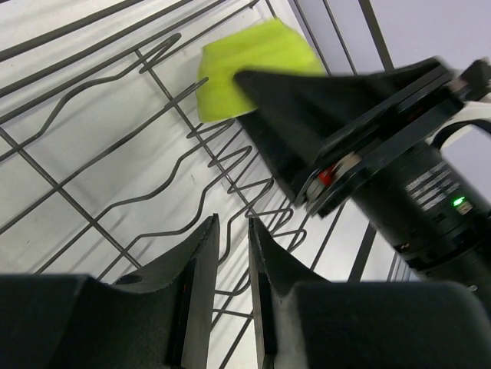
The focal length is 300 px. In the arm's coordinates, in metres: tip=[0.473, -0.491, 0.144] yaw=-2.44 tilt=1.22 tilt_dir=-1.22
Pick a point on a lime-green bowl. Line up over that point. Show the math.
Lime-green bowl: pixel (266, 46)
Where the gripper would land: (133, 229)
Offset right in the picture ≈ 0.033 m
Offset up in the picture ≈ 0.119 m
Picture right, in the arm's axes = (cos(yaw), sin(yaw)) = (cos(-2.44), sin(-2.44)) = (-0.764, -0.645)
Picture up, in the arm's axes = (-sin(yaw), cos(yaw)) = (0.645, -0.764)
Move = offset right × picture right + offset up × picture up = 0.033 × (-0.764, -0.645) + 0.119 × (0.645, -0.764) = (0.052, -0.112) m
Goal = tip + move = (0.473, -0.491) + (0.052, -0.112) = (0.525, -0.603) m
Length of the move = √(0.052² + (-0.112)²) = 0.123 m
Lined up before moving (within 0.02 m)? 0.123 ≥ 0.02, so no
